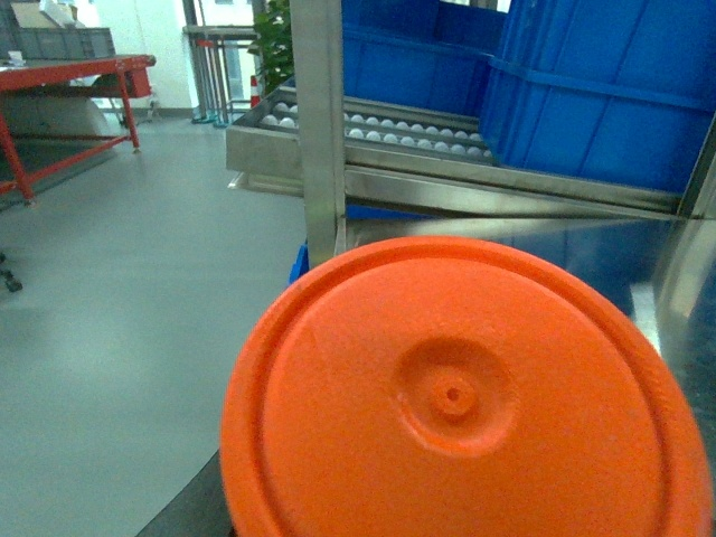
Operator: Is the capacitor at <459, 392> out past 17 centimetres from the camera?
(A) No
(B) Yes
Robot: (A)
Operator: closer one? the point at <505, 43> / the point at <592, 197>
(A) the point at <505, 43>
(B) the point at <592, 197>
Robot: (B)
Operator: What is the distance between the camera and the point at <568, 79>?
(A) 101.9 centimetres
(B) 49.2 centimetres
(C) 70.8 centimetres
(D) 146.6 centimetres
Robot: (C)
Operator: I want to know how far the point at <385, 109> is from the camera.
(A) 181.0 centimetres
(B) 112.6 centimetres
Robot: (B)
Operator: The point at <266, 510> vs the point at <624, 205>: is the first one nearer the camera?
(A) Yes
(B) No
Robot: (A)
